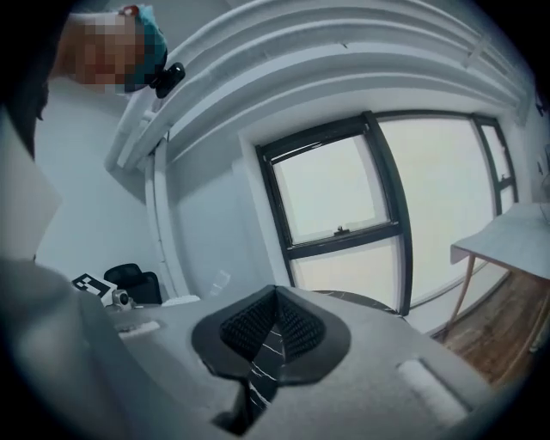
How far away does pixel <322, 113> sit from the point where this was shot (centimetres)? Approximately 72.2 centimetres
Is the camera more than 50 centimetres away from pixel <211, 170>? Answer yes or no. Yes
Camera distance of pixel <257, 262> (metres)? Approximately 0.734 metres
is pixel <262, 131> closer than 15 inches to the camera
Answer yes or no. No
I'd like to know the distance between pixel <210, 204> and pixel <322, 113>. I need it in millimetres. Approximately 1002 millimetres
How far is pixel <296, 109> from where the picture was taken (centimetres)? Approximately 64.9 centimetres
